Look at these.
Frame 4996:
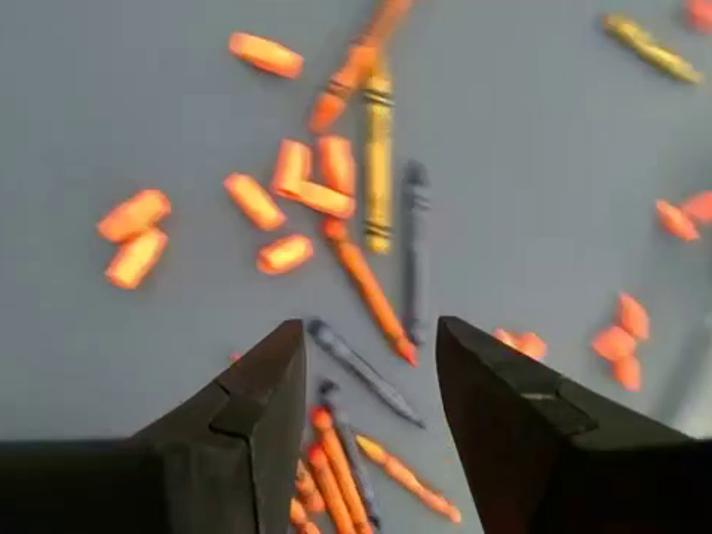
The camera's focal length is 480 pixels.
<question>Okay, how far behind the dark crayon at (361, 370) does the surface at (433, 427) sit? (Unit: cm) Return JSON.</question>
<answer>{"estimate_cm": 3.6}</answer>
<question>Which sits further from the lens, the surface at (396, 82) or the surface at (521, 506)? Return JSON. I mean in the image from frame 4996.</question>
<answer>{"estimate": "surface at (396, 82)"}</answer>
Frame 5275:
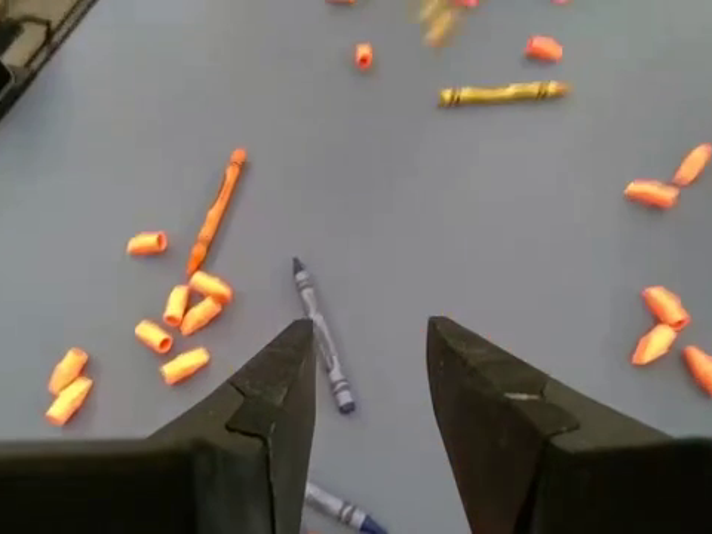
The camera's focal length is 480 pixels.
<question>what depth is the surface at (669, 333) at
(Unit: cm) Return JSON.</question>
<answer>{"estimate_cm": 25.5}</answer>
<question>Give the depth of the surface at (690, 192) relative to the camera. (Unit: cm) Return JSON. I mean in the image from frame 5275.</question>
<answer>{"estimate_cm": 30.9}</answer>
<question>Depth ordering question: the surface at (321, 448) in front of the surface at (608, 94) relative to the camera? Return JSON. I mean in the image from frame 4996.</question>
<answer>{"estimate": true}</answer>
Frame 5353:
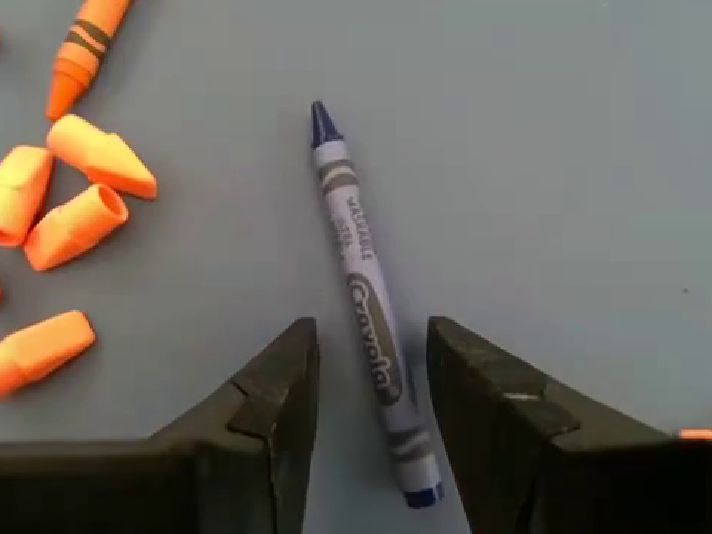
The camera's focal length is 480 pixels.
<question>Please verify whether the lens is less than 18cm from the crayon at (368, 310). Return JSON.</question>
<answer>{"estimate": true}</answer>
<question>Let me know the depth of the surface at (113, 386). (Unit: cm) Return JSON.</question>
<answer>{"estimate_cm": 10.2}</answer>
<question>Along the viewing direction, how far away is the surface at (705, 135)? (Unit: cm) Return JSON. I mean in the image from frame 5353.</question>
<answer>{"estimate_cm": 13.3}</answer>
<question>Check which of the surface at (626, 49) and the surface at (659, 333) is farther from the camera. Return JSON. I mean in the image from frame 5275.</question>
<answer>{"estimate": "surface at (626, 49)"}</answer>
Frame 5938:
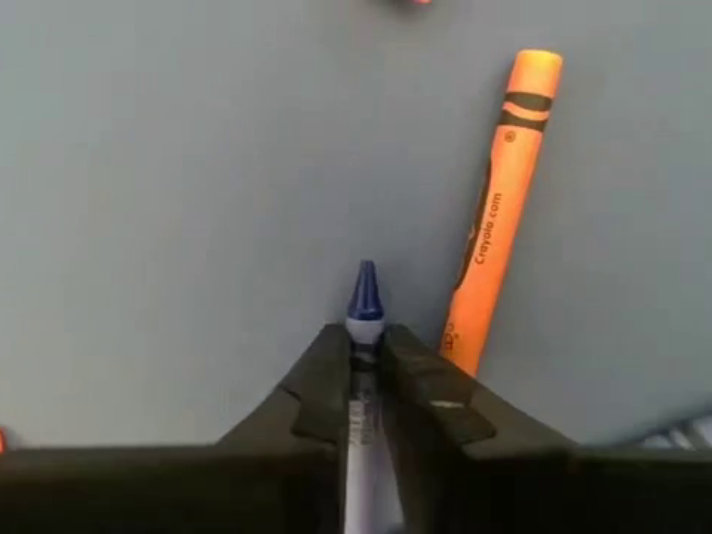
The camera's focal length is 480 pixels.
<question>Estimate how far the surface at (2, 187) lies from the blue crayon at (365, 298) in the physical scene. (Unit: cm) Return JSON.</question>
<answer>{"estimate_cm": 8.4}</answer>
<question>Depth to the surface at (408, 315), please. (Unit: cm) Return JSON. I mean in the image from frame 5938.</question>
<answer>{"estimate_cm": 10.4}</answer>
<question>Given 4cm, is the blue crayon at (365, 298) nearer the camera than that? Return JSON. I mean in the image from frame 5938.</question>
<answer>{"estimate": false}</answer>
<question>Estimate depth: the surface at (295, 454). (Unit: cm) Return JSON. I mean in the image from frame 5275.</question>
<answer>{"estimate_cm": 7.9}</answer>
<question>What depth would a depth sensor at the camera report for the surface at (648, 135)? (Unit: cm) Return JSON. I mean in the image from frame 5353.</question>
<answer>{"estimate_cm": 13.1}</answer>
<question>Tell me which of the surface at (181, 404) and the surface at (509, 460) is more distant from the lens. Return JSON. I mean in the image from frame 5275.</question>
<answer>{"estimate": "surface at (181, 404)"}</answer>
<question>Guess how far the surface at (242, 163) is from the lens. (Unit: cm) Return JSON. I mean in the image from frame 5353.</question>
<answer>{"estimate_cm": 11.5}</answer>
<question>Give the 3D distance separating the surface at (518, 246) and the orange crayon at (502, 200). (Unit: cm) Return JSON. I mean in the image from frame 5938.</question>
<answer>{"estimate_cm": 1.2}</answer>
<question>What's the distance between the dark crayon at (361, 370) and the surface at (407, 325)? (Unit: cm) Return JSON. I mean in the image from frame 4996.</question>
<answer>{"estimate_cm": 3.5}</answer>
